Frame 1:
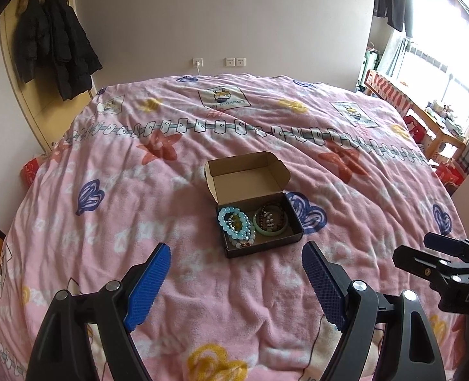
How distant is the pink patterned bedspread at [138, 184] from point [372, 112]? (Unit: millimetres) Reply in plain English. Just about 985 mm.
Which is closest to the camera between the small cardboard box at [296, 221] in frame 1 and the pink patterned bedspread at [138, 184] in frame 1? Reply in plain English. The small cardboard box is closer.
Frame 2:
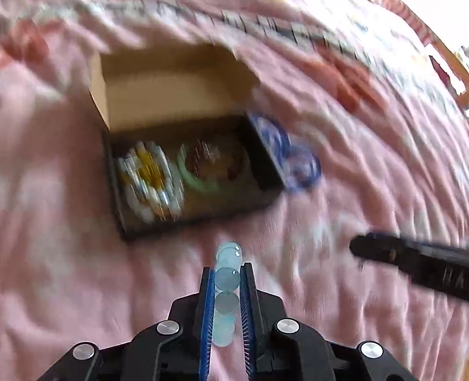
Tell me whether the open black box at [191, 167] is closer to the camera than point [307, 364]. No.
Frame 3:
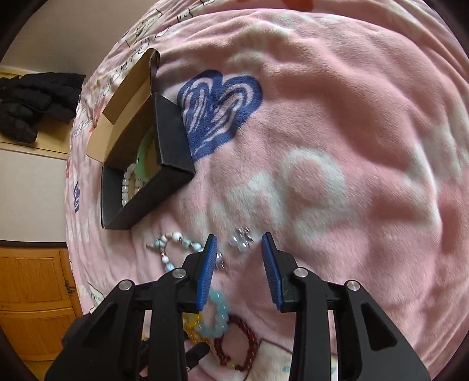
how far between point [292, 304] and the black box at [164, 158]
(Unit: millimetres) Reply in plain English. About 125 mm apart.
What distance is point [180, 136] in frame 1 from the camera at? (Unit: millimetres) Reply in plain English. 566 mm.
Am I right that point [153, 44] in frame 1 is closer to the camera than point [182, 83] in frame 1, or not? No.
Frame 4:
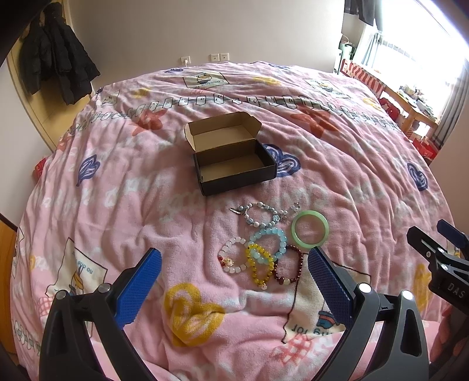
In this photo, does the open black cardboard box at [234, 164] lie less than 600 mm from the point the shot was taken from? Yes.
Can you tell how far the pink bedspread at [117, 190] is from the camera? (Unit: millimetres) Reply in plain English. Its depth is about 359 mm.
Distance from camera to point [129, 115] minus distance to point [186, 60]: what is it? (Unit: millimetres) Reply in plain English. Just about -780 mm.
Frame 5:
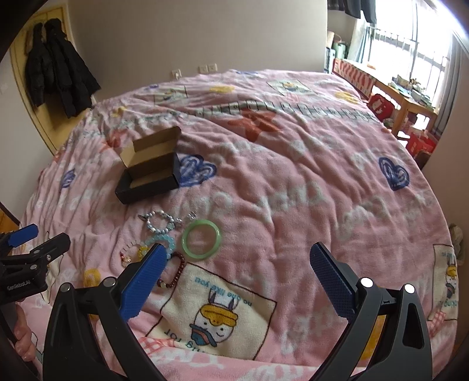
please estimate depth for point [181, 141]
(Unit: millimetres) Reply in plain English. 472 mm or so.
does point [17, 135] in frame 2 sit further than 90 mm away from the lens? Yes.
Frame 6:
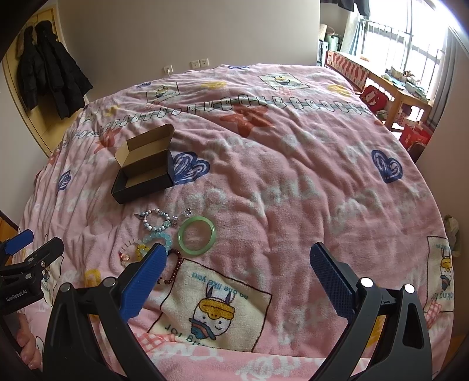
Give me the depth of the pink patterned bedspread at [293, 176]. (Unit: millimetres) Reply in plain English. It's about 373 mm away.
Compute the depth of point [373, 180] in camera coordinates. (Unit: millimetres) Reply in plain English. Around 343 mm.
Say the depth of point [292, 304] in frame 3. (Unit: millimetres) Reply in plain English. Close to 61 mm.
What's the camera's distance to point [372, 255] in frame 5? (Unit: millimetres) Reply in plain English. Roughly 247 mm.
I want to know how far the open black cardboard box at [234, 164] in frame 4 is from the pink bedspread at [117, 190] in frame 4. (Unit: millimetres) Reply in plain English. They're about 282 mm apart.
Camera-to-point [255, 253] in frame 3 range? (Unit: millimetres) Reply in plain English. The depth is 125 mm.
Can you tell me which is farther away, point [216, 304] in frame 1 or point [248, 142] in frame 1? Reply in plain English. Point [248, 142] in frame 1 is further.
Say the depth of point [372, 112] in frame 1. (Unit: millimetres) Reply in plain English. Looks like 711 mm.
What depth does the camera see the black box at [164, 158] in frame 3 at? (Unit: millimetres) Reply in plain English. It's 128 mm away.
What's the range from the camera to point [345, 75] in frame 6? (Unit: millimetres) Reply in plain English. I'd say 1210 mm.
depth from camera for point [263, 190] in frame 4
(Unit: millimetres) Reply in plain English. Depth: 358 mm.
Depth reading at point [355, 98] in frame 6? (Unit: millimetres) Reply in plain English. That's 580 mm.
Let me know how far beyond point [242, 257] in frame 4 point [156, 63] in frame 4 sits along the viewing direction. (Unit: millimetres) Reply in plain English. By about 1026 mm.
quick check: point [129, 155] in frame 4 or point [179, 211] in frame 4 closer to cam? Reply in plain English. It's point [179, 211] in frame 4.
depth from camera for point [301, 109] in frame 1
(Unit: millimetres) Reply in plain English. That's 626 mm.
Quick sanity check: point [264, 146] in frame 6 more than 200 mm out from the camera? Yes.
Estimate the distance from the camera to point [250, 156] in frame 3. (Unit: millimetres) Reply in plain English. I'd estimate 129 mm.
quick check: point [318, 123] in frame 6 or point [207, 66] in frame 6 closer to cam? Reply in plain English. Going with point [318, 123] in frame 6.
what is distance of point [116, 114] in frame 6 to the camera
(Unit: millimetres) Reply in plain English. Depth: 660 mm.
